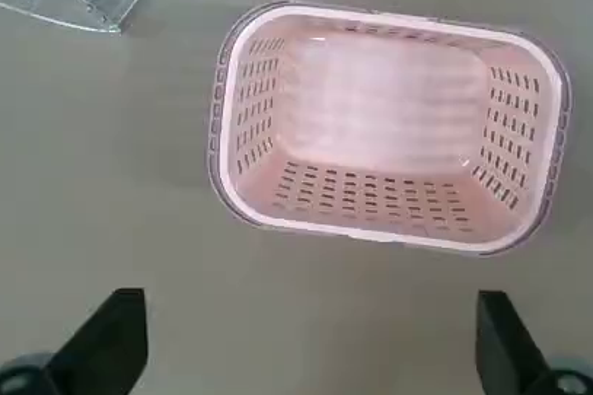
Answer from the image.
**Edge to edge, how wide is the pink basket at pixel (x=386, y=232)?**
Just about 19.7cm.

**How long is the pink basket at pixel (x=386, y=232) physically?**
30.2cm or so.

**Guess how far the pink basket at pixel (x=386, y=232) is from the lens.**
The pink basket at pixel (x=386, y=232) sits about 50.3cm away.

